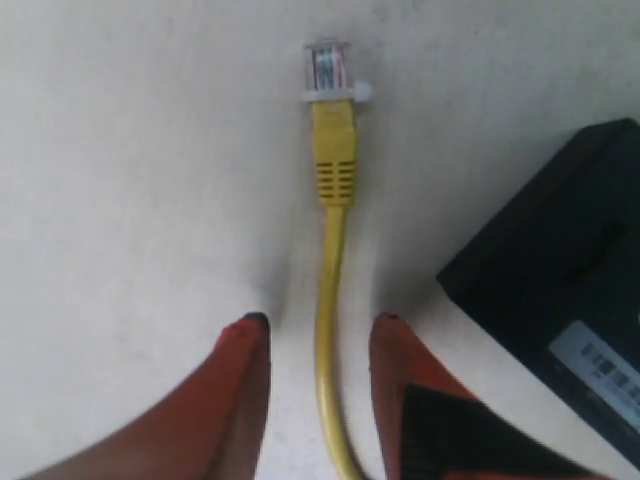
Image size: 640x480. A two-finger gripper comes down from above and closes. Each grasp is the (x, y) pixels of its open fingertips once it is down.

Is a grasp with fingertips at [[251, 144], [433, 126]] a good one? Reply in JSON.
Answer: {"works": true}

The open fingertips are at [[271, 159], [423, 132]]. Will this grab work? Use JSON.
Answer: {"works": true}

